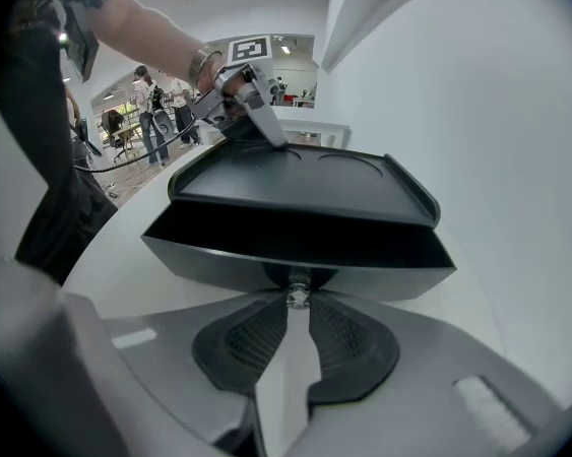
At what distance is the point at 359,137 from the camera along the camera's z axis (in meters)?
0.63

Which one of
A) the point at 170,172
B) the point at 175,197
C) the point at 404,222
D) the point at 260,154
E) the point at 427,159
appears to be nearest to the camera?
the point at 404,222

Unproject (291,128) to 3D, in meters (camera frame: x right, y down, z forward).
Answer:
(0.022, -0.561, 0.760)

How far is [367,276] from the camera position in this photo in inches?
3.84

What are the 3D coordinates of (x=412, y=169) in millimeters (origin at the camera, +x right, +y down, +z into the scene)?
(314, -144, 291)

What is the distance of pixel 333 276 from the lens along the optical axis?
0.10 metres

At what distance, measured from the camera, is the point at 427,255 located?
10.4 cm

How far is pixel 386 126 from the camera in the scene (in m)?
0.39

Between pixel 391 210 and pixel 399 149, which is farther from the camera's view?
pixel 399 149

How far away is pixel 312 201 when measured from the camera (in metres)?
0.10

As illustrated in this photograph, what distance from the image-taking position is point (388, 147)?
1.288 ft

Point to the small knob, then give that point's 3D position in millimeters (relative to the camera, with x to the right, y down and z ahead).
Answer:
(298,295), at (8, 46, 102)

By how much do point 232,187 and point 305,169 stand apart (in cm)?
7.1

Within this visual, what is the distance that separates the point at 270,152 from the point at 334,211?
0.11 meters

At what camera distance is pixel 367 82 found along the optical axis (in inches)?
19.23

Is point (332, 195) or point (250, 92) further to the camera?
point (250, 92)

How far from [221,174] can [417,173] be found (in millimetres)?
406

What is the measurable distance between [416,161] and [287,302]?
0.41m
